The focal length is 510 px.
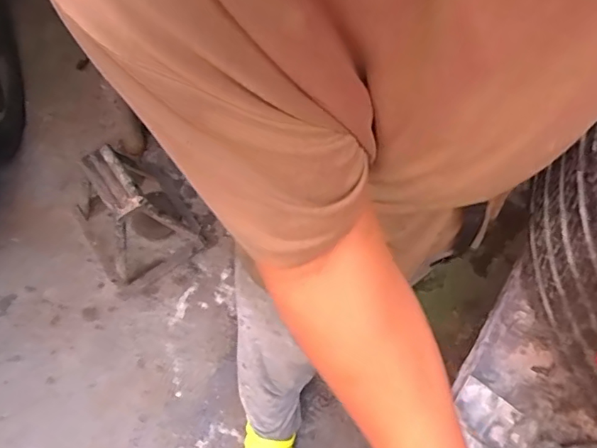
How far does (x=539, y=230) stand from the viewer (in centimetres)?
63.9

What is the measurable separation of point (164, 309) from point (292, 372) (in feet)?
2.233

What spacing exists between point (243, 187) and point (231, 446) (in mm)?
1101

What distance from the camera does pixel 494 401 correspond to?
0.623 m

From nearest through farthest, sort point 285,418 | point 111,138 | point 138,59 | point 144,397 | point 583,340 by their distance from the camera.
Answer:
point 138,59 → point 583,340 → point 285,418 → point 144,397 → point 111,138

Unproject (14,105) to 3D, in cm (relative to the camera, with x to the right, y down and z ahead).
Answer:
(-84.1, -35.0, 145.7)

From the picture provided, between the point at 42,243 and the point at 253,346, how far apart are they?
88.3 cm

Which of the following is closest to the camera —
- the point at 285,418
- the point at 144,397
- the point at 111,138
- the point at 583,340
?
the point at 583,340

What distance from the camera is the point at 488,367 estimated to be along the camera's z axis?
25.57 inches

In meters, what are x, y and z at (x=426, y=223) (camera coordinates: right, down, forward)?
(0.135, 0.000, 0.569)

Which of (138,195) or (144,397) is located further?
(144,397)

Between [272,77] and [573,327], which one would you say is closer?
[272,77]

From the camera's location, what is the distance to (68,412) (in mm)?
1183

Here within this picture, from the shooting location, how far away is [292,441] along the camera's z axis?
116.5 centimetres

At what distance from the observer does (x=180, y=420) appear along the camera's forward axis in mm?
1224

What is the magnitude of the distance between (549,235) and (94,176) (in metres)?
0.893

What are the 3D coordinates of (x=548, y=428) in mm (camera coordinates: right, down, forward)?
(287, 239, 620)

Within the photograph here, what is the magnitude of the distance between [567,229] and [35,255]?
1.286 m

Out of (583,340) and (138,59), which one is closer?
(138,59)

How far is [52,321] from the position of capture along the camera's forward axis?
1282 millimetres

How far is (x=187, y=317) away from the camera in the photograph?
4.370ft

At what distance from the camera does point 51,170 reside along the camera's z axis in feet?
5.031

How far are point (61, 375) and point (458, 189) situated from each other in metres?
1.145
